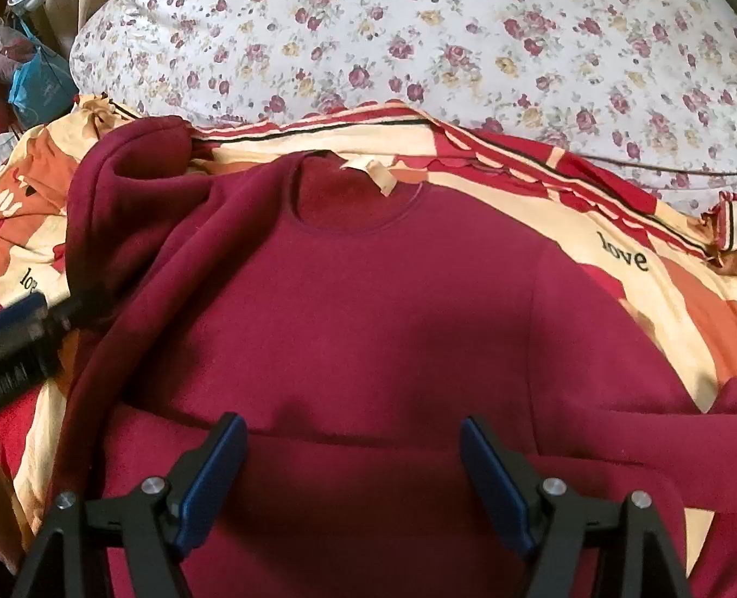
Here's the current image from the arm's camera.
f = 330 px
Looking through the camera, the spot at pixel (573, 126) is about 10.9 in away.
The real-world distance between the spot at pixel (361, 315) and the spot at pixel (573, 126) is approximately 12.6 in.
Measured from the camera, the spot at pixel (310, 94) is 13.4 in away.
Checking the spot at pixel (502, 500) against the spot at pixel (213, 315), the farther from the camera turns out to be the spot at pixel (213, 315).
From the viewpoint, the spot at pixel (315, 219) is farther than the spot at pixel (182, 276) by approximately 2.4 in.
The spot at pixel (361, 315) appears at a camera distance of 6.9 in.
